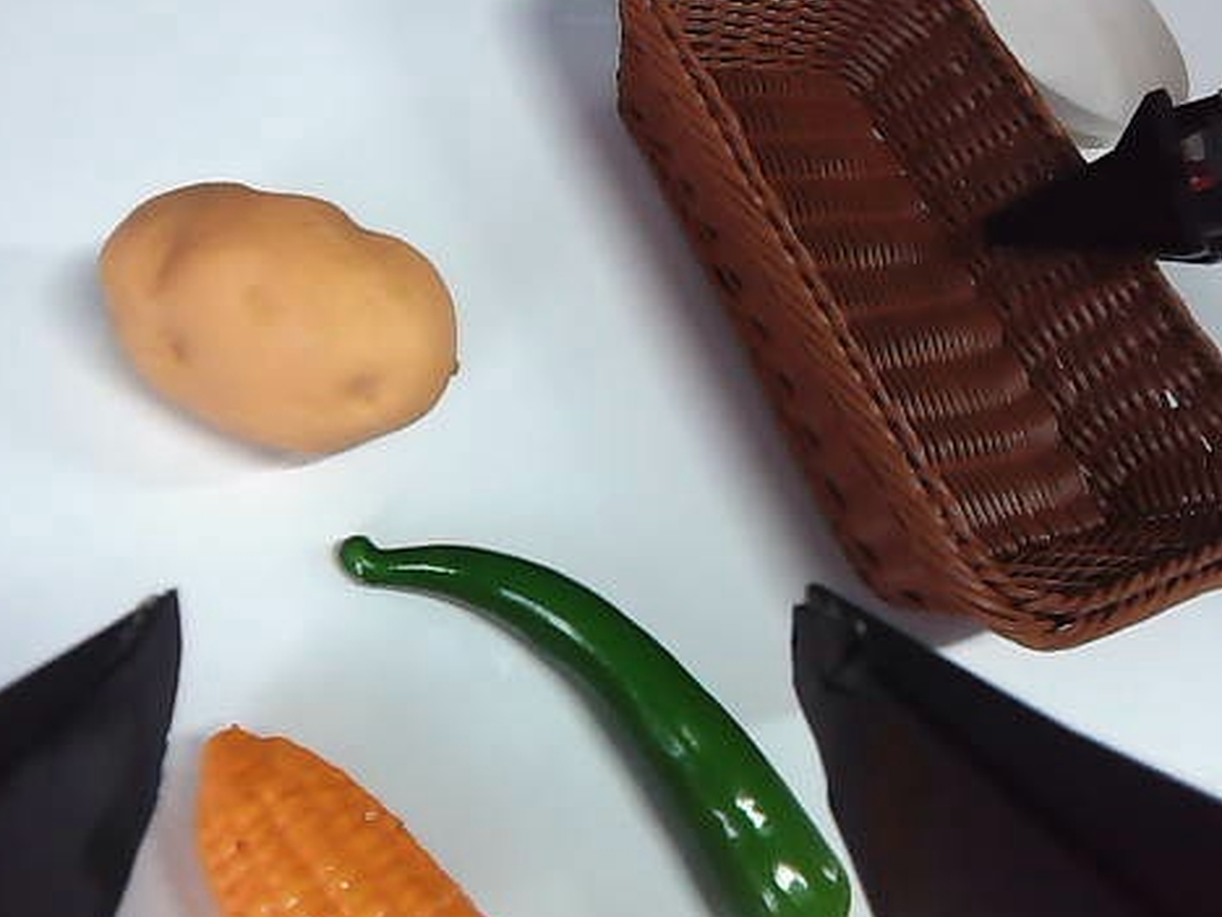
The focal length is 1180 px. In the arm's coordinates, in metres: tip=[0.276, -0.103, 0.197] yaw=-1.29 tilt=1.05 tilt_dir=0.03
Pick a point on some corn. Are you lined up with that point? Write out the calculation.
Corn: at (353, 900)
Where the gripper would land, going straight down: (223, 911)
Gap right in the picture ≈ 0.022 m
Gap up in the picture ≈ 0.001 m
Picture right, in the arm's axes = (cos(yaw), sin(yaw)) = (cos(-1.29), sin(-1.29)) = (0.277, -0.961)
Picture up, in the arm's axes = (-sin(yaw), cos(yaw)) = (0.961, 0.277)
Move = gap right × picture right + gap up × picture up = 0.022 × (0.277, -0.961) + 0.001 × (0.961, 0.277) = (0.007, -0.021) m
New position = tip + move = (0.276, -0.103) + (0.007, -0.021) = (0.283, -0.124) m
Length of the move = √(0.007² + (-0.021)²) = 0.022 m
Lined up (within 0.02 m)? 0.022 ≥ 0.02, so no
